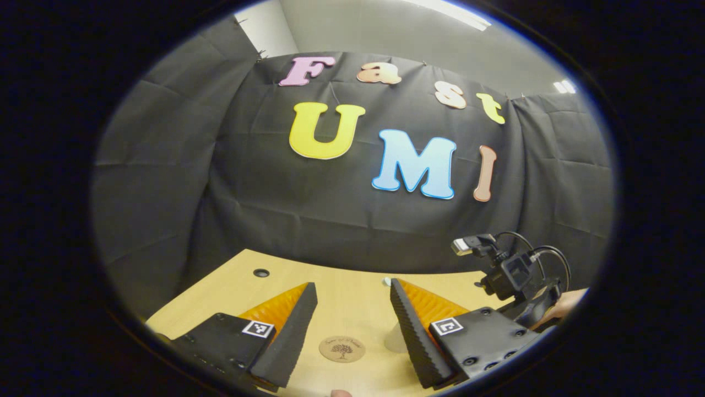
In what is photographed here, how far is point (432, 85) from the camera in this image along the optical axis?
0.837 meters

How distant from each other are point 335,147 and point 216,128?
0.797m

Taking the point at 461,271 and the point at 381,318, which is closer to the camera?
the point at 381,318

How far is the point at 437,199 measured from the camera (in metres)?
0.850

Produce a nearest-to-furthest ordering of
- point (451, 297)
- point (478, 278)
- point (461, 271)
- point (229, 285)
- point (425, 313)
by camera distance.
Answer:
1. point (425, 313)
2. point (229, 285)
3. point (451, 297)
4. point (478, 278)
5. point (461, 271)

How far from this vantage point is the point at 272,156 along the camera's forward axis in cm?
80.6

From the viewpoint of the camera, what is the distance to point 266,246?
82.1 centimetres

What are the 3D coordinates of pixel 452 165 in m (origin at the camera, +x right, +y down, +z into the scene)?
(0.549, -0.234, 0.843)

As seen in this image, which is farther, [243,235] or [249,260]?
[243,235]

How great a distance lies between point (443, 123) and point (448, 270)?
38.78 inches

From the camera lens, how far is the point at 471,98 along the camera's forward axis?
32.50 inches

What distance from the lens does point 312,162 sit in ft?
2.695

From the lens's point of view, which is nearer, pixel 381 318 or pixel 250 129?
pixel 381 318

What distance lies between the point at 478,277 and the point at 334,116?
50.10 inches

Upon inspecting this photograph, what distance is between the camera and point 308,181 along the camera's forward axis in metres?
0.824

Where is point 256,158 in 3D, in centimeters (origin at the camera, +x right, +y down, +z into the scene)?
(-50.7, -26.5, 79.9)

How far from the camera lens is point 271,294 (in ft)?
1.424

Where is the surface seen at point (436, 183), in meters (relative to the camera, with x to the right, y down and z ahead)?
(0.437, -0.114, 0.846)

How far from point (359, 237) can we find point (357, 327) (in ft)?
1.724

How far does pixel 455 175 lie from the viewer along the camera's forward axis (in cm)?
84.4

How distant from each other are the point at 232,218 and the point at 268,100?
2.657 feet

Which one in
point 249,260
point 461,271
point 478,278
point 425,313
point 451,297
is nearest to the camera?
point 425,313

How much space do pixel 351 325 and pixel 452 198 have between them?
2.725ft
